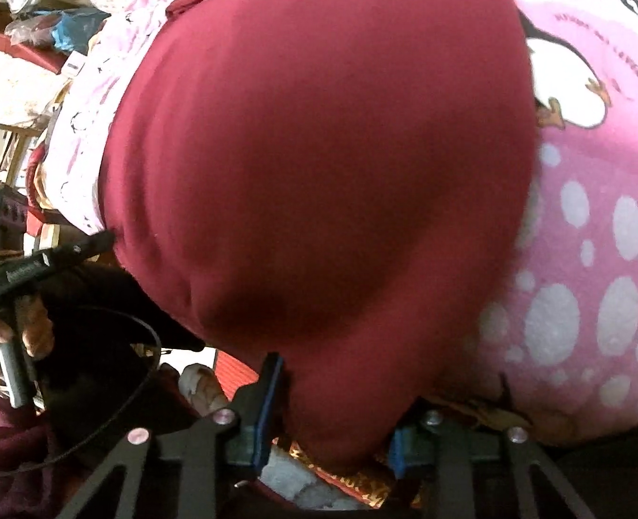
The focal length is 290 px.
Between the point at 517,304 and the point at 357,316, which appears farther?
the point at 357,316

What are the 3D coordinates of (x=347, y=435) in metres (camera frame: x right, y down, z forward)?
(0.010, 0.062, 0.089)

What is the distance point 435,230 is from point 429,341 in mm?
33

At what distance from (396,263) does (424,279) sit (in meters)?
0.010

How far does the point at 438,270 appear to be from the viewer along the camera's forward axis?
0.078 metres

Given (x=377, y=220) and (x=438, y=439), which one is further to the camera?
(x=377, y=220)

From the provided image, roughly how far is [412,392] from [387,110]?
0.086 meters

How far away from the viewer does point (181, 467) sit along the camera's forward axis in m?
0.058

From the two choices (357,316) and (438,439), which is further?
(357,316)

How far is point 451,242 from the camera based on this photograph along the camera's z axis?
7.6 cm

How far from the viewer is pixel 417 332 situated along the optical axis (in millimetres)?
80

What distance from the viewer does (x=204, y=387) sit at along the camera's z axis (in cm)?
35.3

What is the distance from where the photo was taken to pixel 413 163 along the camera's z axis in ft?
0.249

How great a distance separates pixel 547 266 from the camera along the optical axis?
6.6cm

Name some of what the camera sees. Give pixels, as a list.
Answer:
- pink blanket (610,257)

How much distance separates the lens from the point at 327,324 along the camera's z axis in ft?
0.344

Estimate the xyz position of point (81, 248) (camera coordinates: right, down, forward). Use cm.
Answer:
(-21.7, -1.6, 19.9)

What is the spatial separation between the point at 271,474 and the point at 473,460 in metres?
0.282
